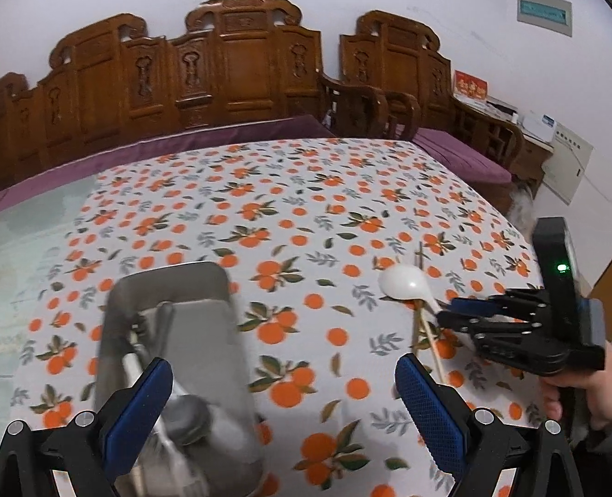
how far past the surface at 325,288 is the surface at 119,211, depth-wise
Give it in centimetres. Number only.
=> 10.1
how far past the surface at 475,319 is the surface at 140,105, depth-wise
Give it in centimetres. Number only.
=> 77.1
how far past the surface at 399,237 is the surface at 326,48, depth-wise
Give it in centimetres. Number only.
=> 75.6
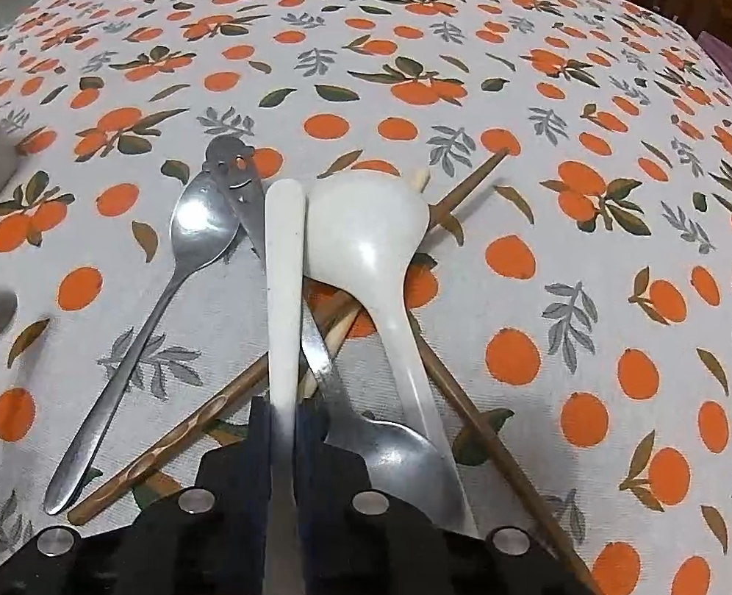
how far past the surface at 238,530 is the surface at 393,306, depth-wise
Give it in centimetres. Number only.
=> 6.9
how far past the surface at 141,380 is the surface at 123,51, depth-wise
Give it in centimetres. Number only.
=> 13.1
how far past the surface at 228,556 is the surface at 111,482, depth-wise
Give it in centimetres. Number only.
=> 5.0
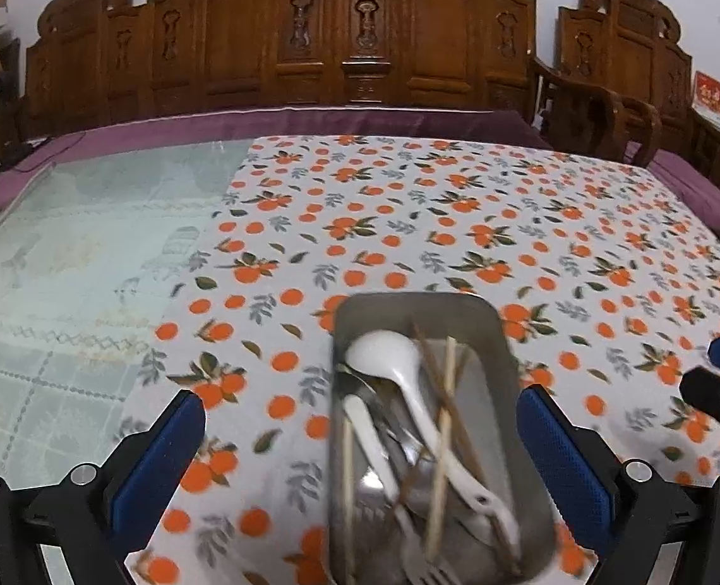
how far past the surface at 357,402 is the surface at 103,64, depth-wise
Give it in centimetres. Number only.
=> 82.1
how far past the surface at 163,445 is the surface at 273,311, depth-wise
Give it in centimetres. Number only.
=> 26.2
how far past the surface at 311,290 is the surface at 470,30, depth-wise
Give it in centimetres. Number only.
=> 69.4
